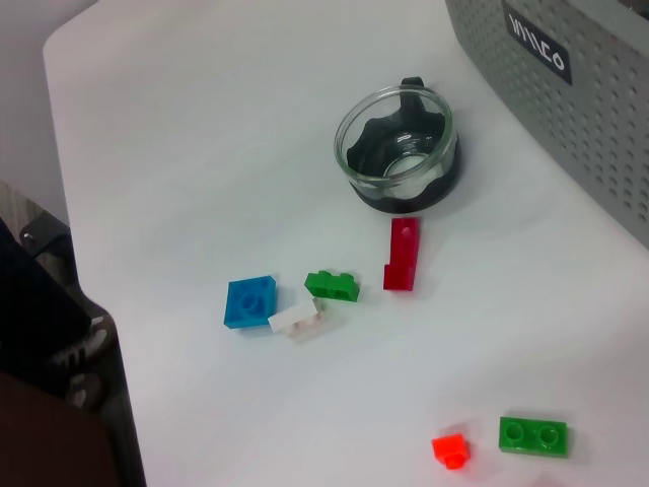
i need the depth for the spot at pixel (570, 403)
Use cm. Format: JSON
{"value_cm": 31.0}
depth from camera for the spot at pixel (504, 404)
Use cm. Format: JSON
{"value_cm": 32.2}
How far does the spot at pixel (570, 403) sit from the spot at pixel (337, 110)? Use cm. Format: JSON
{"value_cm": 27.2}
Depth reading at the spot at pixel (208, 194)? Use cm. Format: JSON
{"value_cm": 48.7}
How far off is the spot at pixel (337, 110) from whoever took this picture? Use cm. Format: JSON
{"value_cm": 47.5}
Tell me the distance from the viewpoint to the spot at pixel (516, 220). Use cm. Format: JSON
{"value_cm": 36.9}
